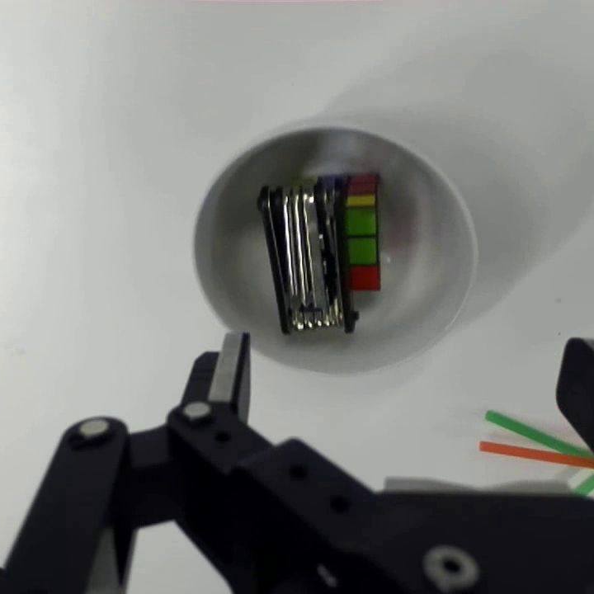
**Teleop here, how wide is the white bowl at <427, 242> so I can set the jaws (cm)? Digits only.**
15.3

